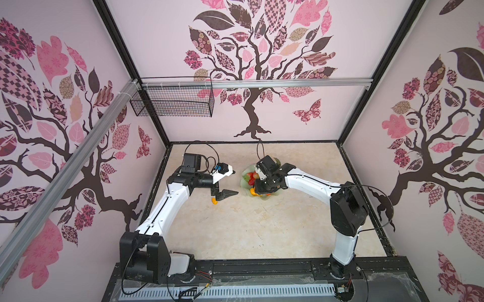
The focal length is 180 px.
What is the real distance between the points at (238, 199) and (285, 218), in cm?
25.7
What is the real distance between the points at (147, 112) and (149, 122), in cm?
5.8
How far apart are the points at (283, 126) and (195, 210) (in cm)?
74.0
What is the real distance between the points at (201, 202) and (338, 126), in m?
0.991
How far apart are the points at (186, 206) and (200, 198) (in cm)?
7.9
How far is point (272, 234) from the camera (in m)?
0.859
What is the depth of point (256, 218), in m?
0.904
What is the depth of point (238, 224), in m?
0.890
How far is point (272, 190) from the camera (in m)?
0.785
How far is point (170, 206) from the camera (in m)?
0.495
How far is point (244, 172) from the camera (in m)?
1.002
